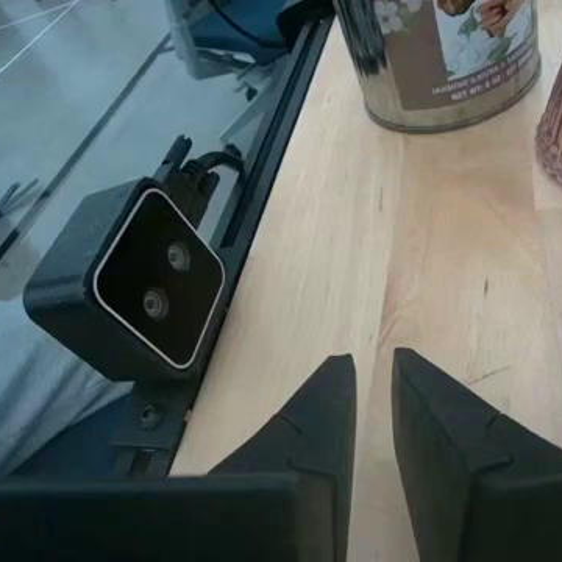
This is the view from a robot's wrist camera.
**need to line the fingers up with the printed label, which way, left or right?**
right

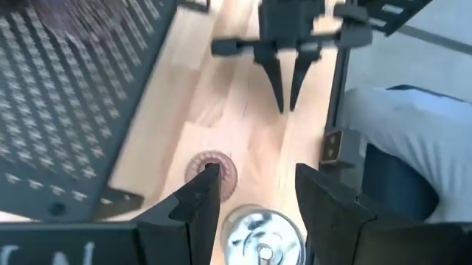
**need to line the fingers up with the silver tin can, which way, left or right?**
right

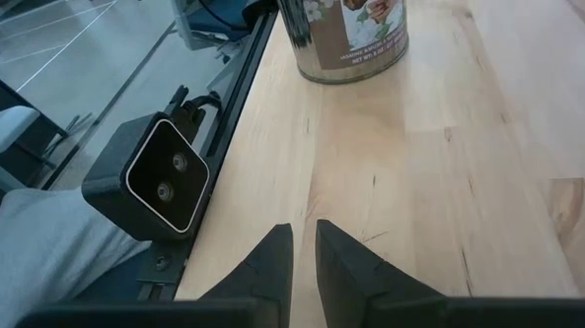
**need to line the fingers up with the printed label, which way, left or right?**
right

